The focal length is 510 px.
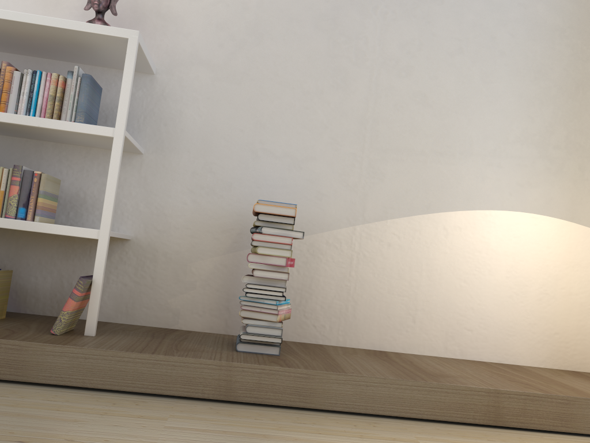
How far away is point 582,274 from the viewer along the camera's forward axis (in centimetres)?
297

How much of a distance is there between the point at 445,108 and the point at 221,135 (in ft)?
4.25

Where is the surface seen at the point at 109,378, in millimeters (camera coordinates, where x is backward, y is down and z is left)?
(-1993, 610, 725)

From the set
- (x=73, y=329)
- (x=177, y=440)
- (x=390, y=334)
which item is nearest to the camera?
(x=177, y=440)

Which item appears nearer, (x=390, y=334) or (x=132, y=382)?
(x=132, y=382)

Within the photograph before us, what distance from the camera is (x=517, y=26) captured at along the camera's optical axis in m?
3.04

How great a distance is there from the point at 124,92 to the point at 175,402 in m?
1.37

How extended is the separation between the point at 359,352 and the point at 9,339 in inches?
63.8

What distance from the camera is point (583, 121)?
304cm

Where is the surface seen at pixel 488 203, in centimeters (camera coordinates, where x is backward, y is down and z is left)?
(-294, -10, -112)

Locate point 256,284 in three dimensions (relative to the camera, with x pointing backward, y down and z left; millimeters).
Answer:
(-2343, 289, 176)

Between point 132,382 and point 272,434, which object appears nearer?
point 272,434

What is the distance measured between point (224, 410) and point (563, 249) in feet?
7.13

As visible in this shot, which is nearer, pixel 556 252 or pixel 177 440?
pixel 177 440

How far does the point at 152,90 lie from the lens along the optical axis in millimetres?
2795

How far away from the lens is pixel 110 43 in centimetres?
243

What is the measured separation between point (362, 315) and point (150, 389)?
125 centimetres

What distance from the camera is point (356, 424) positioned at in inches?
77.1

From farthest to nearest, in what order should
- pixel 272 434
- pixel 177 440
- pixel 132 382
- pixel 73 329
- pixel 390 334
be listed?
pixel 390 334 > pixel 73 329 > pixel 132 382 > pixel 272 434 > pixel 177 440

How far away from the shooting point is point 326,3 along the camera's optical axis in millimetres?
2928

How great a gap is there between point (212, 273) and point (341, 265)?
0.71 m

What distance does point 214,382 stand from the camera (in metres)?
2.03

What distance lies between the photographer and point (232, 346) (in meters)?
2.40
